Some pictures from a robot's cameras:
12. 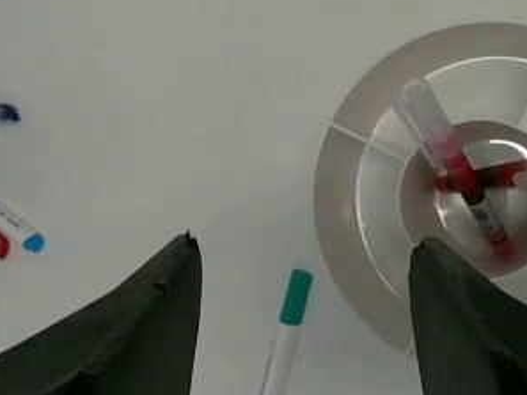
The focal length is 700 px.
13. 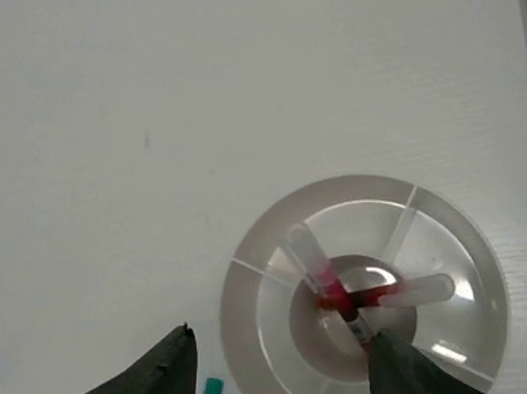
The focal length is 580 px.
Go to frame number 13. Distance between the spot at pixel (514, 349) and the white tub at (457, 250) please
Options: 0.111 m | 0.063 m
0.111 m
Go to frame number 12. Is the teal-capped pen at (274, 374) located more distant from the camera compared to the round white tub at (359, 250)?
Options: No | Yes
Yes
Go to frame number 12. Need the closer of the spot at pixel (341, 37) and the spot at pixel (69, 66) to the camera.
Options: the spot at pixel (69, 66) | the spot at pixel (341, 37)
the spot at pixel (341, 37)
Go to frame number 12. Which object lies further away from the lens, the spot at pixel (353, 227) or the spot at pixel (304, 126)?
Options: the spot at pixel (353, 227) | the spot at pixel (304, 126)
the spot at pixel (304, 126)
